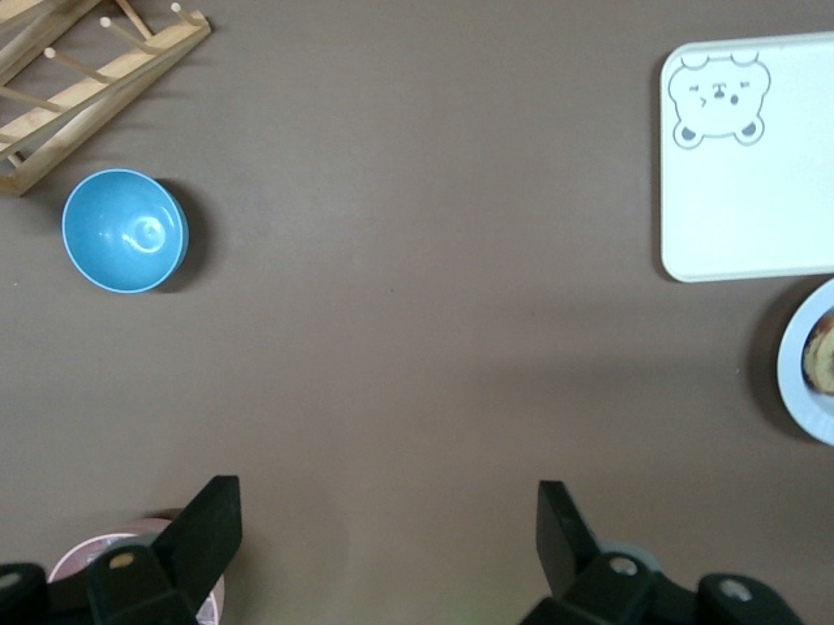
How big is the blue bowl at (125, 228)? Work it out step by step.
Physical span: about 13.4 cm
Opposite edges: (81, 272), (165, 189)
Span in the image = sqrt((165 - 81)^2 + (272 - 189)^2) = 118 px
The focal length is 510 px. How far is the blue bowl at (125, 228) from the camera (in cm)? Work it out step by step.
Distance from the camera = focal length * physical span / span in the image = 510 * 13.4 / 118 = 57.9 cm
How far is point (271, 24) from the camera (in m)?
0.568
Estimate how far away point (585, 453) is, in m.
0.634
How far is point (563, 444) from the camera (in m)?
0.633
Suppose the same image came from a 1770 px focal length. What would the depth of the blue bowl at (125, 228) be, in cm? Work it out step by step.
Distance from the camera = focal length * physical span / span in the image = 1770 * 13.4 / 118 = 201.0 cm
